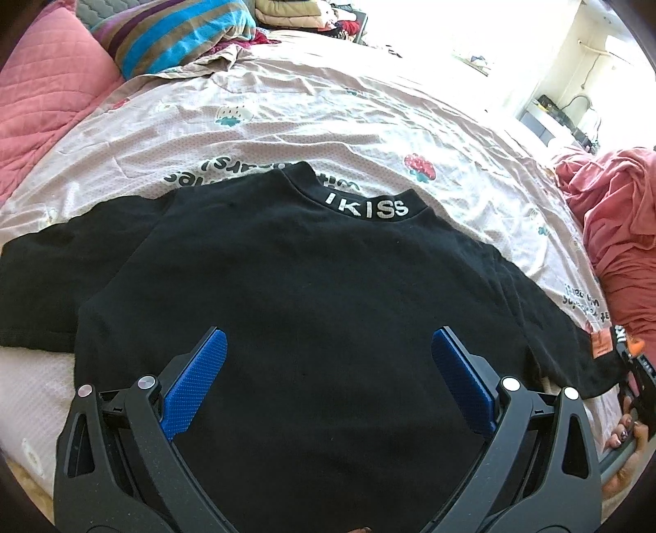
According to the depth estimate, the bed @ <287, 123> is 31.9 cm from the camera.
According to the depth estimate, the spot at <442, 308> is 20.8 cm from the camera.
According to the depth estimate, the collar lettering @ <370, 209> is 24.8 cm from the camera.
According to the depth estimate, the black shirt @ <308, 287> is 18.8 cm from the camera.
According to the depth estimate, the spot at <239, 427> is 11.9 cm from the camera.
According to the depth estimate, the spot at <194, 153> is 25.2 cm from the camera.
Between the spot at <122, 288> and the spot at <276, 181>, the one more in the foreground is the spot at <122, 288>.
